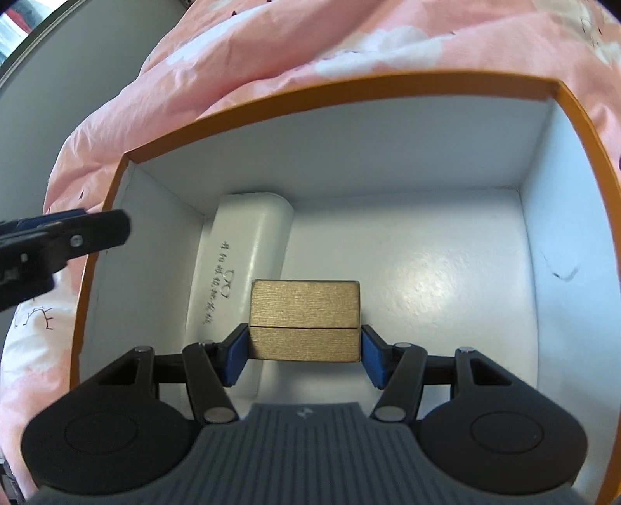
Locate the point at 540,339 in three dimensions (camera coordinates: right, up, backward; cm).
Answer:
(16.2, -5.4, -14.6)

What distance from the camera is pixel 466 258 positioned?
0.608 feet

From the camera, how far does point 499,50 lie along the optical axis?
155 millimetres

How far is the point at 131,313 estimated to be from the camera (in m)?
0.193

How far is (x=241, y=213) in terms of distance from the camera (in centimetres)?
23.0

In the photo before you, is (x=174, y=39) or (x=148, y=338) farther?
(x=174, y=39)

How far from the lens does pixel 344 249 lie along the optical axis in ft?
0.724

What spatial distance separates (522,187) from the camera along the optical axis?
0.564 feet

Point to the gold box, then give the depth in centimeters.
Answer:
[303,320], 13.3 centimeters

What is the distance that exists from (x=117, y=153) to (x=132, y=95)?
8.6 cm

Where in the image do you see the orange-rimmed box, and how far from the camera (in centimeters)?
(334, 91), 13.0 centimeters

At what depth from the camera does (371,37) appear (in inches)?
9.20

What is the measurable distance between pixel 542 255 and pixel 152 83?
444 mm

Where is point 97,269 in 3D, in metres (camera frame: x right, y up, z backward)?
(-0.145, -0.005, -0.165)

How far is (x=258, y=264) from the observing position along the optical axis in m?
0.219

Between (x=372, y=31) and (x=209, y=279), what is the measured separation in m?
0.301

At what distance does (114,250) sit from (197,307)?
8.1 cm

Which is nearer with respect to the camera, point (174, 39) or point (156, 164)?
point (156, 164)

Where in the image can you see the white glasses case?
(248, 267)

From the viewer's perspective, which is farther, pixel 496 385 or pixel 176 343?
pixel 176 343
